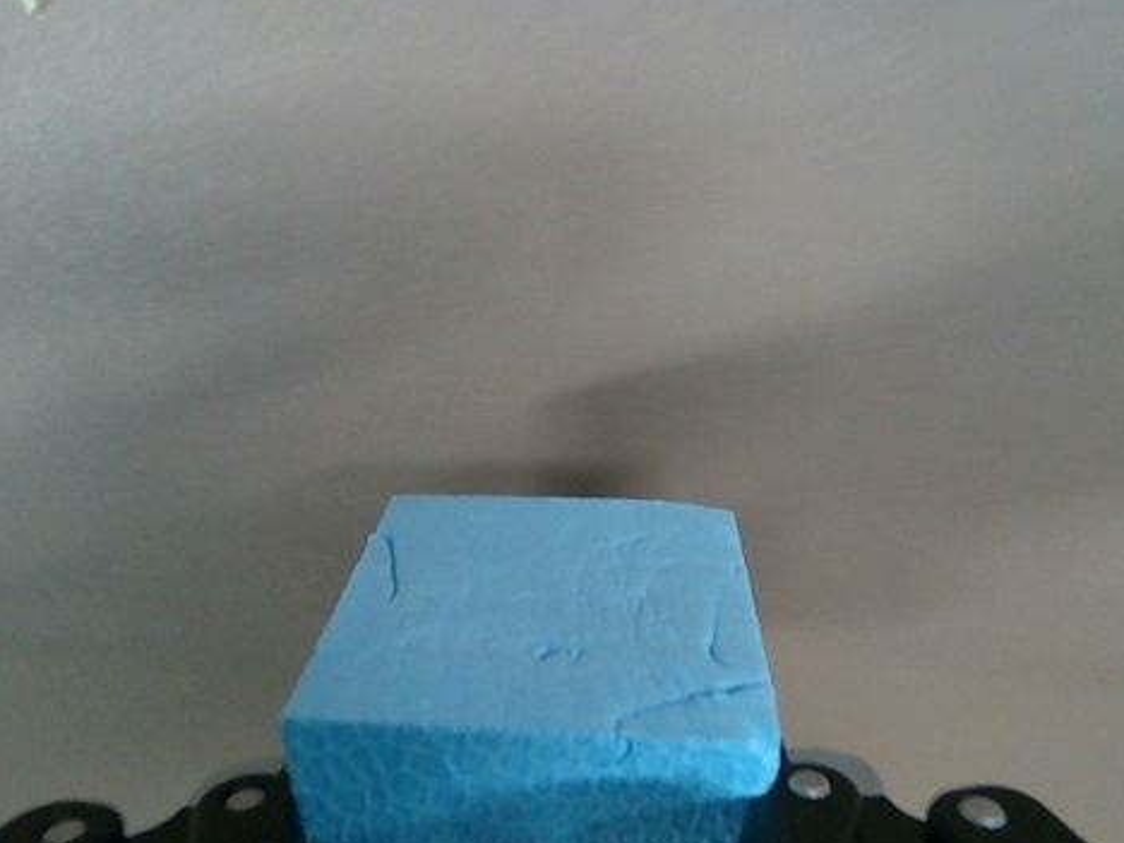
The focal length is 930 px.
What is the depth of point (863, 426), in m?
0.201
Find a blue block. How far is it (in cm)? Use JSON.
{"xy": [529, 719], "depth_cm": 11.2}
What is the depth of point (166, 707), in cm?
22.4
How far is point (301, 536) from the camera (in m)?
0.208
